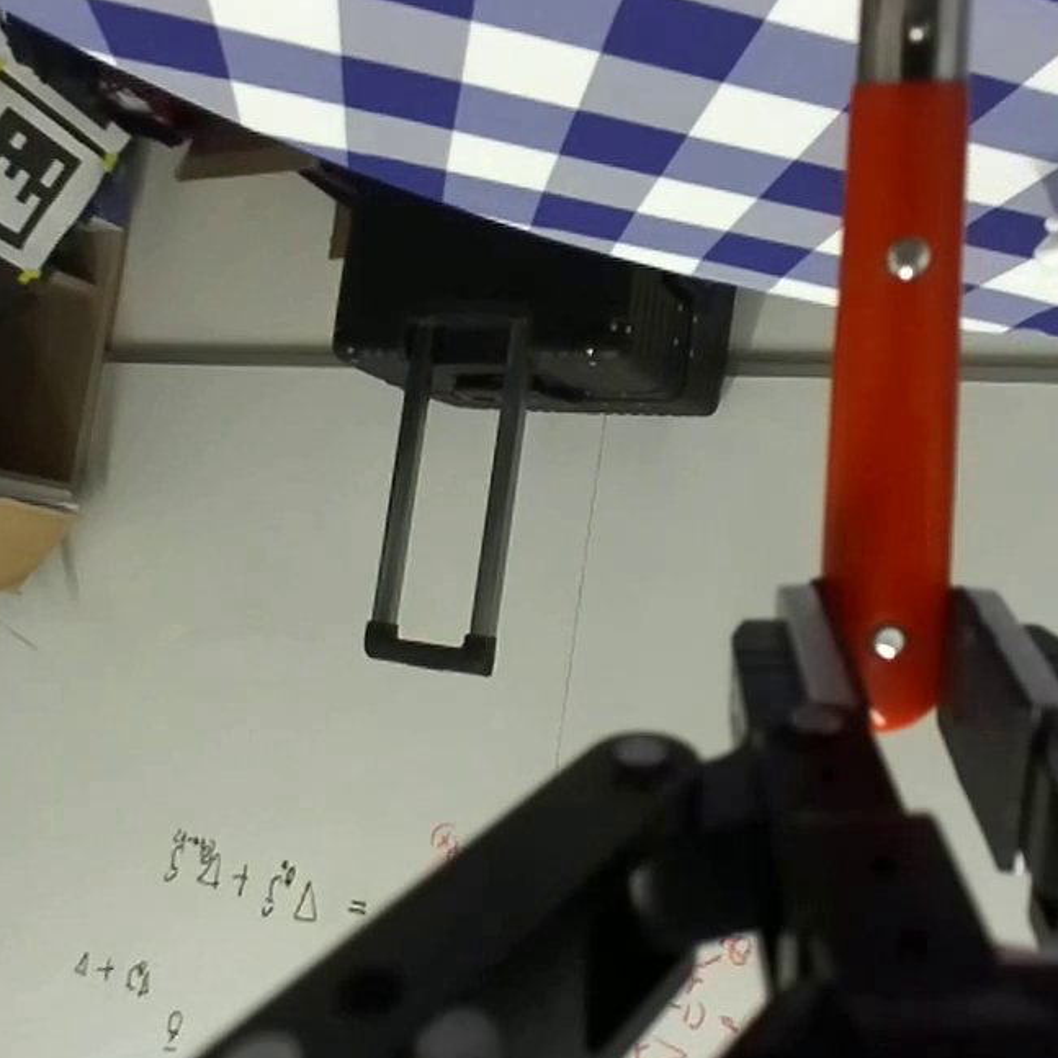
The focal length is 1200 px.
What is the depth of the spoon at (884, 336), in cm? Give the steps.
True size ≈ 1.6 cm
Endpoints: (834, 334), (958, 340)
Apparent size = sqrt((958 - 834)^2 + (340 - 334)^2) = 124 px
Depth = focal length * true size / apparent size = 1200 * 1.6 / 124 = 15.5 cm
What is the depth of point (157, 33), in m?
0.402
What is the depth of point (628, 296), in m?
1.196
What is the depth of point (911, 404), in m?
0.159
